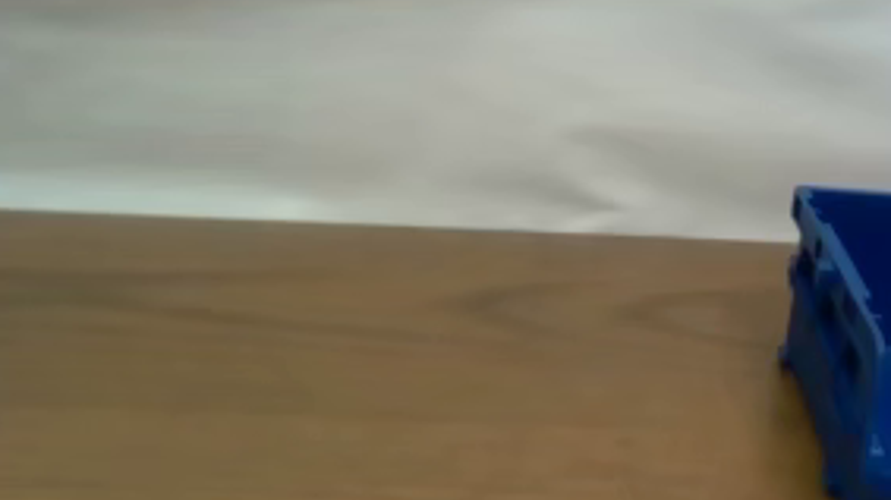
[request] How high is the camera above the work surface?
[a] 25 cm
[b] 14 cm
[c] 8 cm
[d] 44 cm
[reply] [a] 25 cm
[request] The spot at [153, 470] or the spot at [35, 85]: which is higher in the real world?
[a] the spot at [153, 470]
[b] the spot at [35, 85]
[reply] [b] the spot at [35, 85]
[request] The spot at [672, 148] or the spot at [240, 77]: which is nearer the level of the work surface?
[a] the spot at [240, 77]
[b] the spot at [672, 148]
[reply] [b] the spot at [672, 148]
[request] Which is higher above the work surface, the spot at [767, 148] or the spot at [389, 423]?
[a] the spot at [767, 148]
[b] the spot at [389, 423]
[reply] [a] the spot at [767, 148]
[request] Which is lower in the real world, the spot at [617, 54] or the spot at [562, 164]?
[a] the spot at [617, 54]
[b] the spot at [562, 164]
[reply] [b] the spot at [562, 164]
